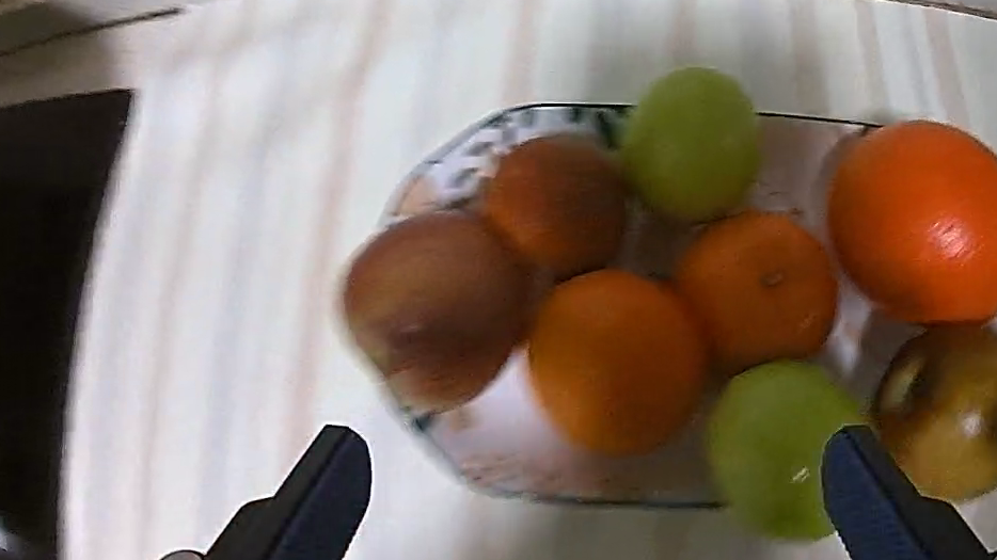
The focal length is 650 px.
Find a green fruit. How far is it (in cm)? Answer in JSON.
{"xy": [692, 137], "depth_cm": 22.1}
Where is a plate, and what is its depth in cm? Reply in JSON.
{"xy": [495, 444], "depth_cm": 23.8}
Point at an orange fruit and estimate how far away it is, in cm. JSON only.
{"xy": [929, 213], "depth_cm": 20.5}
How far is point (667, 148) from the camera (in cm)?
22.4
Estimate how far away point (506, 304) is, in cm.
21.3
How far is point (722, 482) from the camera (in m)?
0.198
